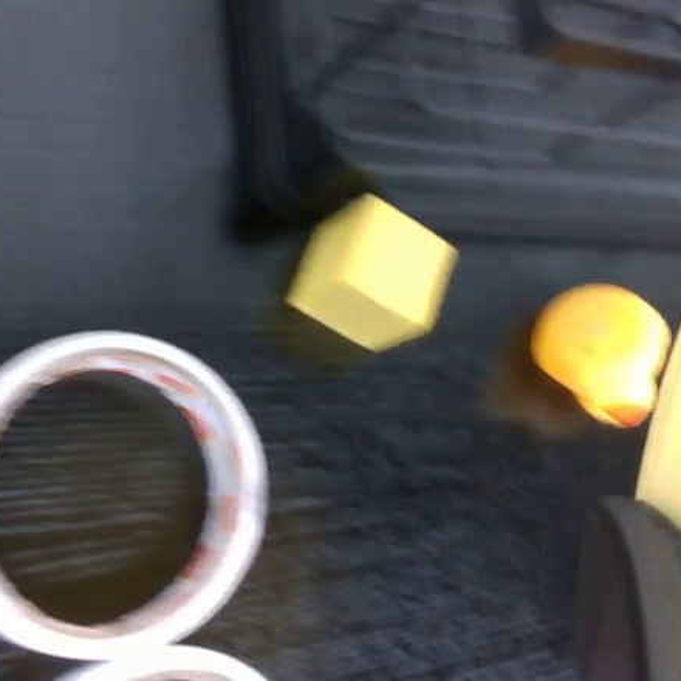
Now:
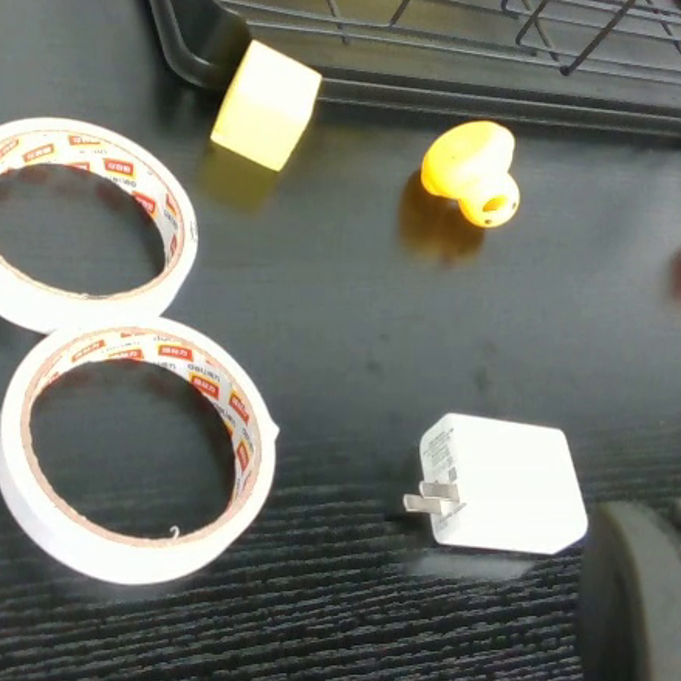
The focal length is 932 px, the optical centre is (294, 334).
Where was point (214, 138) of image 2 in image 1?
[295, 303]
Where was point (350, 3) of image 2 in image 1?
[491, 75]
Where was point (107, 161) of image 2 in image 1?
[157, 375]
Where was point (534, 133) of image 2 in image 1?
[680, 260]
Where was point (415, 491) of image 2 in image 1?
out of view
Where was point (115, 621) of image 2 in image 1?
out of view
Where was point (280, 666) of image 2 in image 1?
out of view
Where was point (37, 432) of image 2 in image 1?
out of view
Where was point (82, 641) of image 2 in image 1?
out of view
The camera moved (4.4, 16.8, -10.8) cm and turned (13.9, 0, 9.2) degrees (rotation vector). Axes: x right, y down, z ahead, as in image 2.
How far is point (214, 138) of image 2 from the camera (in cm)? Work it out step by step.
Same point in image 1: (295, 303)
Lens distortion: small
Without the rotation = (295, 303) rotated by (-13.9, 0, -9.2) degrees = (308, 531)
Disparity in y = 531 − 138 = 393 px
Pixels from centre = 531 − 334 = 197 px
Depth = (focal length × move down − pixels from centre × move ahead) ÷ disparity = (932 × 16.8 − 197 × (-10.8)) ÷ 393 = (15657.6 − (-2127.6)) ÷ 393 = 17785.2 ÷ 393 = 45.3 cm
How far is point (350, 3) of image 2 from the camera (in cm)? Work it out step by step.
Same point in image 1: (491, 75)
Lens distortion: small
Without the rotation = (491, 75) rotated by (-13.9, 0, -9.2) degrees = (459, 280)
Disparity in y = 280 − 3 = 277 px
Pixels from centre = 280 − 334 = -54 px
Depth = (focal length × move down − pixels from centre × move ahead) ÷ disparity = (932 × 16.8 − (-54) × (-10.8)) ÷ 277 = (15657.6 − 583.2) ÷ 277 = 15074.4 ÷ 277 = 54.4 cm
